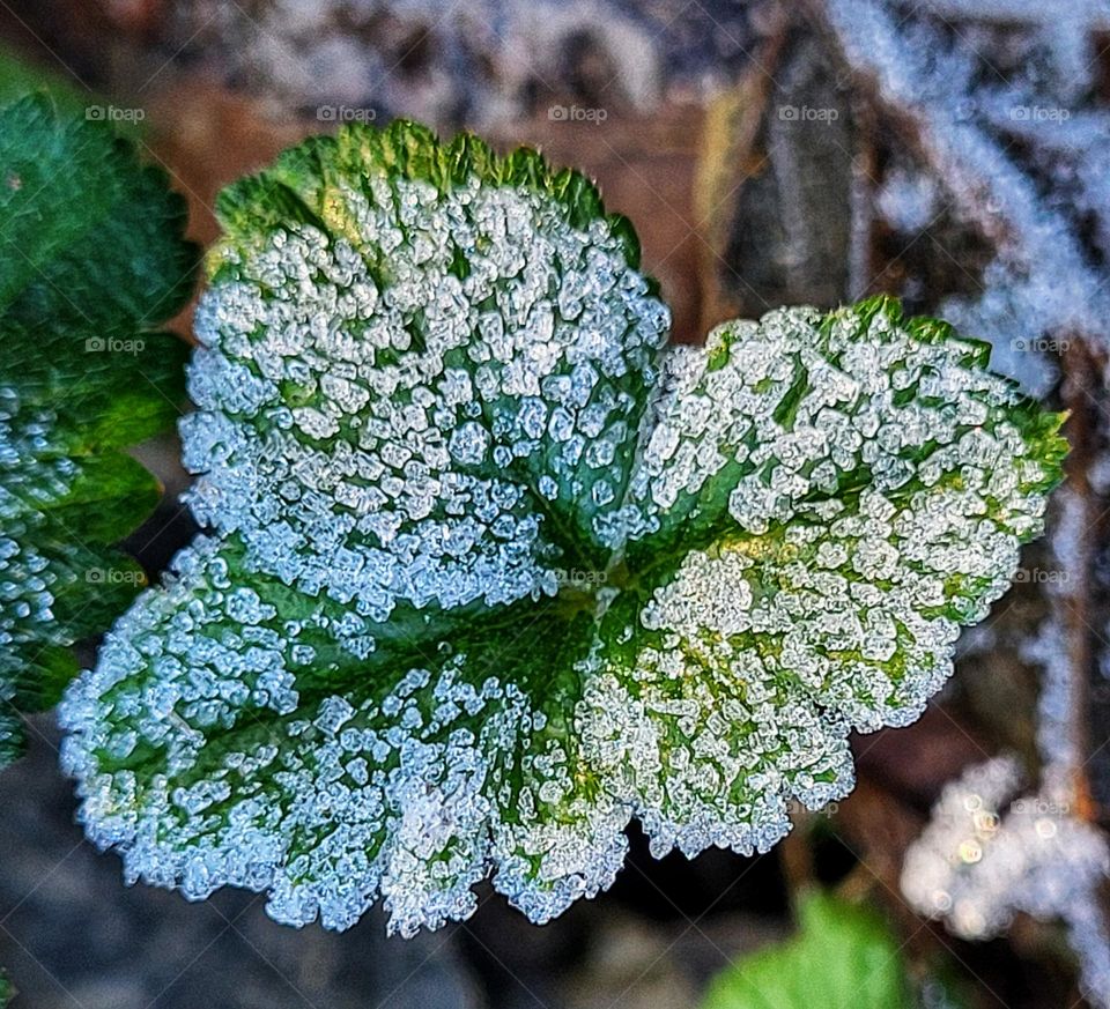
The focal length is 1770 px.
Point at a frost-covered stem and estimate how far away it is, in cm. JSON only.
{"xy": [1072, 596], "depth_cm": 8.1}
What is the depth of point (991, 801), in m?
0.08
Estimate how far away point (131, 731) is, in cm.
6.9
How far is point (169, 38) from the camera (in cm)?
8.5
